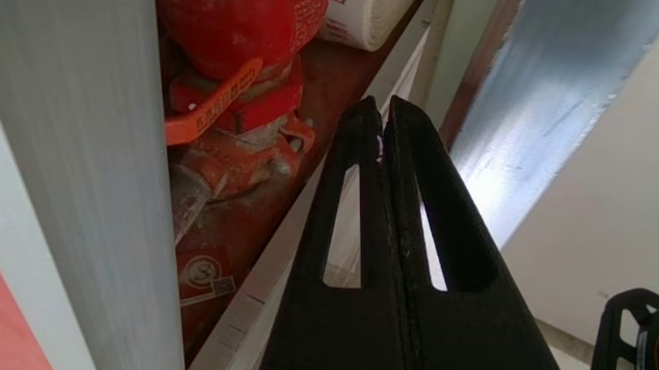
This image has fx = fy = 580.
> Which one is more distant from the lens: the spot at pixel (x=12, y=315) or the spot at pixel (x=233, y=334)?
[1] the spot at pixel (x=12, y=315)
[2] the spot at pixel (x=233, y=334)
2
> What distance separates the spot at pixel (x=362, y=73) from the camera?
[1] 53.4 in
[2] 34.6 in
[3] 82.5 in
[4] 22.4 in
4
> Length of the straight line joining the spot at pixel (x=233, y=334) and the spot at pixel (x=317, y=12)?
[1] 17.7 in
[2] 12.5 in
[3] 6.2 in
[4] 8.8 in
4
> Depth estimate for the spot at pixel (x=98, y=338), please.
[1] 11.1 in
[2] 7.1 in
2
> Depth of the spot at pixel (x=233, y=37) from the viewer?
[1] 26.8 in
[2] 13.1 in
2
